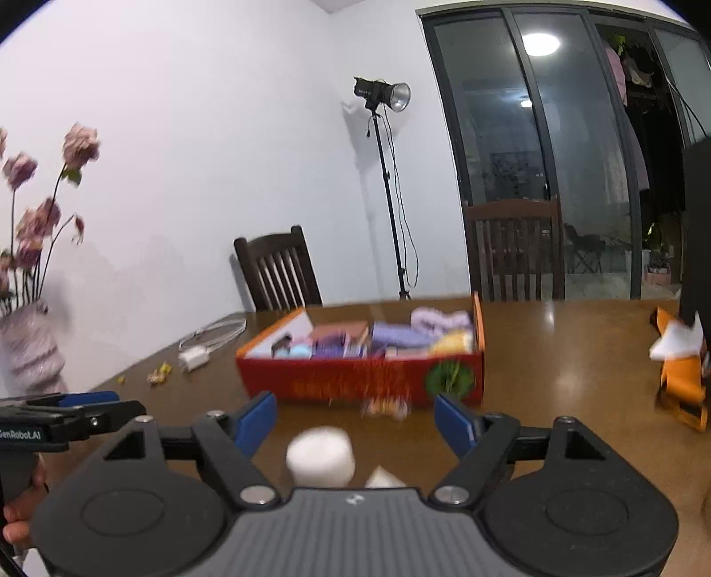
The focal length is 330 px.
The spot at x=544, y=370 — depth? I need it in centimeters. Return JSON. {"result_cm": 38.5}
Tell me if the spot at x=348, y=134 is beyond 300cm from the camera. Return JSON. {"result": false}
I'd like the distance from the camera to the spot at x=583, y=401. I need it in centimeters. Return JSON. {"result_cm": 30.1}
